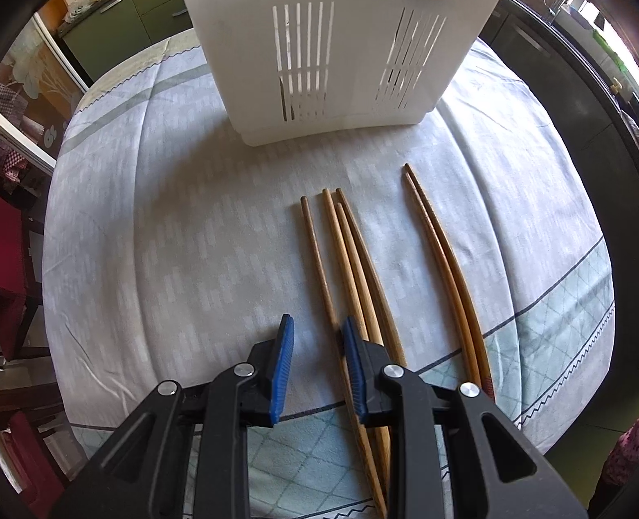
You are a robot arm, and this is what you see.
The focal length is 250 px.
nearer item, the tabletop at (176, 240) vs the white holder at (341, 64) = white holder
distance the white holder at (341, 64) to point (397, 230) (cm) = 9.6
lens-to-point (462, 140) distance (cm) = 15.7
Euclidean the tabletop at (176, 240)–point (532, 297) (cm) = 24.6
far object point (327, 133) vs point (455, 304) = point (327, 133)
